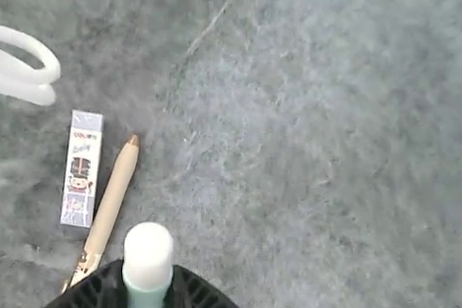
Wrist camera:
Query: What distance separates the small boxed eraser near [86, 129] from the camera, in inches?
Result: 9 in
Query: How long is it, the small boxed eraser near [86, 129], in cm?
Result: 6 cm
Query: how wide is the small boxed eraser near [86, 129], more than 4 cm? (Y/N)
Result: N
